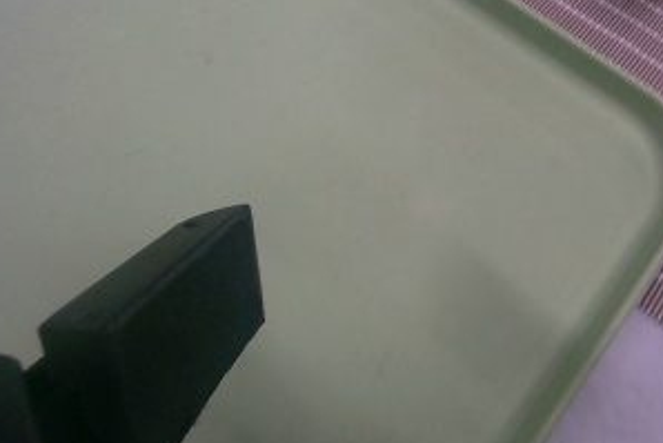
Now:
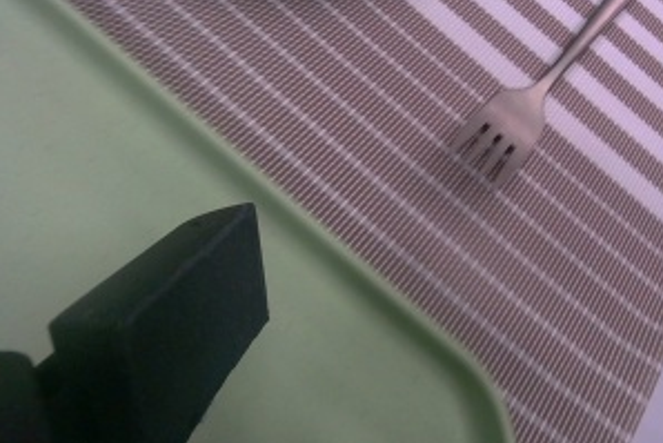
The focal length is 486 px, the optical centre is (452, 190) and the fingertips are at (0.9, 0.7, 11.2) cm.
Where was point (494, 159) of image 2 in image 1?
out of view
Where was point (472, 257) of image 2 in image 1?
[642, 51]
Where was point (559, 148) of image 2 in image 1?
out of view
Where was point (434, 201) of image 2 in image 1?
[607, 15]
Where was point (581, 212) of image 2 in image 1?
out of view
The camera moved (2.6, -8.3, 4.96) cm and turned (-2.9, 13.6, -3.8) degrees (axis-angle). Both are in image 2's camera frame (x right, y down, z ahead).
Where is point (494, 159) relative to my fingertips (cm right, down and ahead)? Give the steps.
In image 1: out of view, so can't triangulate
Depth by eye ≈ 16.7 cm
Right of the camera = (x - centre x) × depth / focal length = (494 - 452) × 16.7 / 486 = 1.4 cm
Down from the camera = (y - centre y) × depth / focal length = (159 - 190) × 16.7 / 486 = -1.1 cm
From the fingertips = (right, down, depth) - fingertips = (1.4, -1.1, 16.7) - (0.9, 0.7, 11.2) = (0.5, -1.8, 5.5) cm
Between the fingers? no
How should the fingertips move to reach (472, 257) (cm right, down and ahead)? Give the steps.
In image 1: (642, 51)
Lens distortion: small
Corrected for the turn = (642, 51) rotated by (2.9, -13.6, 3.8) degrees = (529, 42)
Shift in y = 42 - 257 = -215 px
Pixels from centre = 42 - 190 = -148 px
Depth = (focal length × move down - pixels from centre × move ahead) / shift = (486 × (-8.3) - (-148) × 4.96) / (-215) = (-4033.8 - (-734.08)) / (-215) = -3299.72 / (-215) = 15.3 cm
Right of the camera = (x - centre x) × depth / focal length = (472 - 452) × 15.3 / 486 = 0.6 cm
Down from the camera = (y - centre y) × depth / focal length = (257 - 190) × 15.3 / 486 = 2.1 cm
From the fingertips = (right, down, depth) - fingertips = (0.6, 2.1, 15.3) - (0.9, 0.7, 11.2) = (-0.3, 1.4, 4.1) cm
Between the fingers? no
